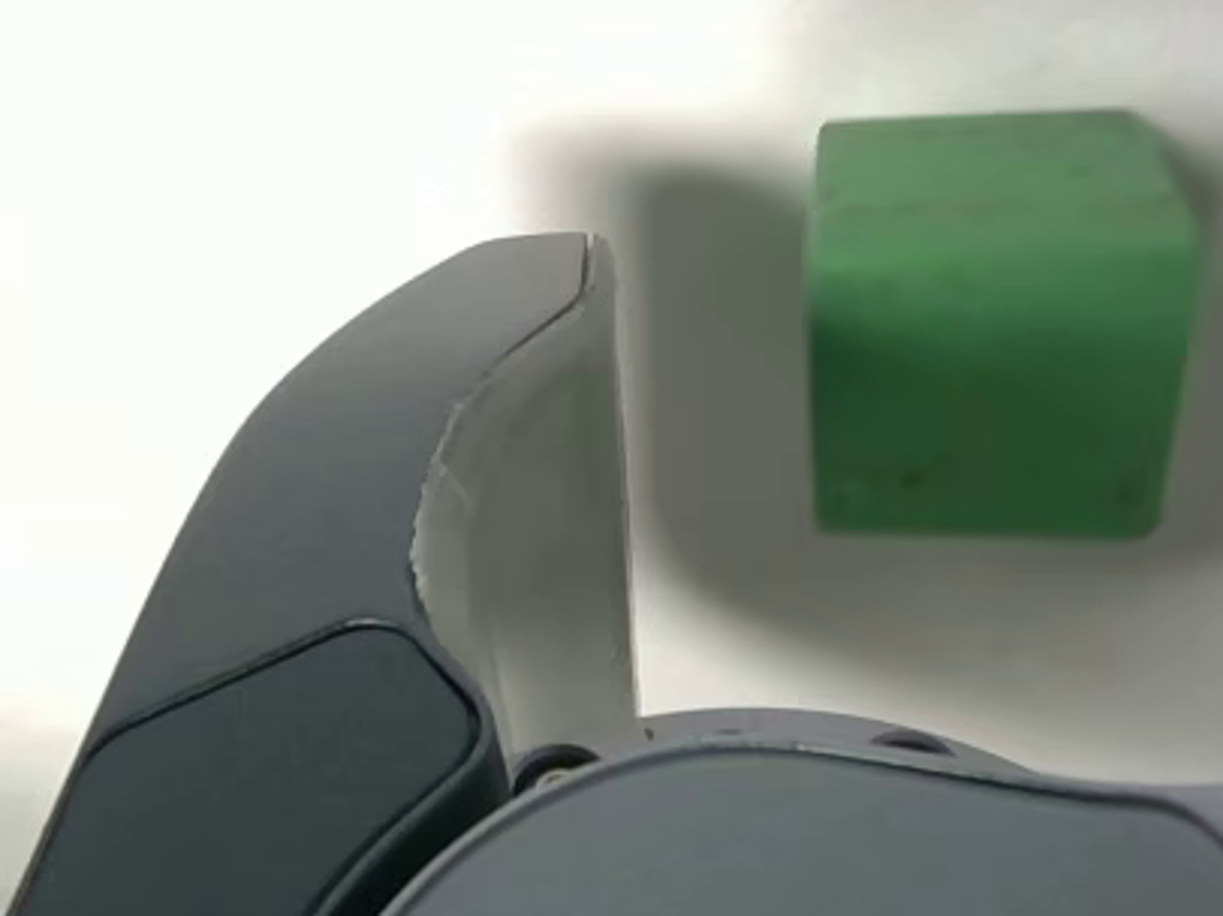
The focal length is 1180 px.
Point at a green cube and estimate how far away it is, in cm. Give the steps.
Location: (1001, 329)
Endpoints: (805, 326), (1197, 326)
Size in pixels = 1197 - 805 = 392 px
Physical size ≈ 3.9 cm
Distance = focal length × physical size / size in pixels = 1180 × 3.9 / 392 = 11.7 cm
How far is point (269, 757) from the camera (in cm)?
6.7
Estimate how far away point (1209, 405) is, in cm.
17.0
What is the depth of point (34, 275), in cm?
20.0
